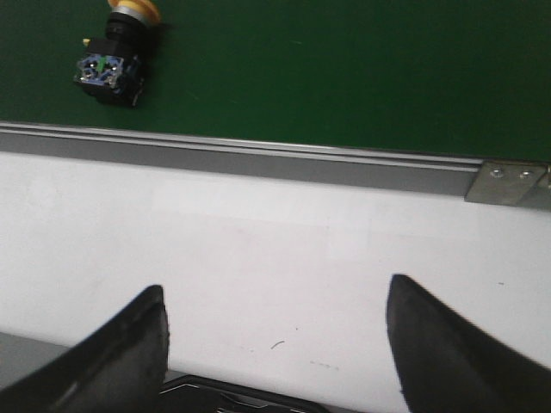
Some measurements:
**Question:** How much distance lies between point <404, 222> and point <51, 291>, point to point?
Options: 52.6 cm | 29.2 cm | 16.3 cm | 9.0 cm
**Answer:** 29.2 cm

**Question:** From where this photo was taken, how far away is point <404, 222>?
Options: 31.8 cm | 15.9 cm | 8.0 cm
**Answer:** 31.8 cm

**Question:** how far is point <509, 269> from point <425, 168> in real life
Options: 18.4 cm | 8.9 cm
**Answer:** 8.9 cm

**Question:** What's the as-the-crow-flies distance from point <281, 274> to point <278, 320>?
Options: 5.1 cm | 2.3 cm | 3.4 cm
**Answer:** 3.4 cm

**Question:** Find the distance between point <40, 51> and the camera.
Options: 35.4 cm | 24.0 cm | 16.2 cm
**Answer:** 35.4 cm

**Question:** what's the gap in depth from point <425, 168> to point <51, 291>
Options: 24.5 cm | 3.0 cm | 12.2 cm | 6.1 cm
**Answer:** 6.1 cm

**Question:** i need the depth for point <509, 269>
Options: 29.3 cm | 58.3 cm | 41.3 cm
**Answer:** 29.3 cm

